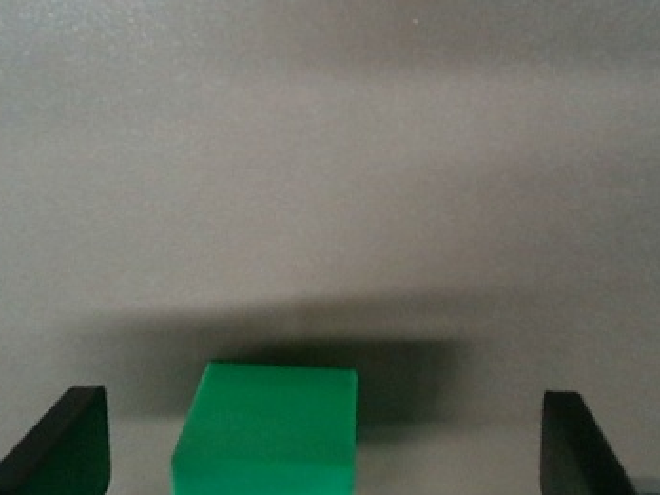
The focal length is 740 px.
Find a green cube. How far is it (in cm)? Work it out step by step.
Location: (263, 459)
Edge pixels: (173, 481), (353, 490)
Apparent size = √((353 − 173)² + (490 − 481)²) = 180 px
Real size ≈ 3.3 cm
Distance = focal length × real size / apparent size = 740 × 3.3 / 180 = 13.6 cm
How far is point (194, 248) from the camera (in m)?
0.16
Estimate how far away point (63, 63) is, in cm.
15.4
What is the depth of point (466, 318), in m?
0.17
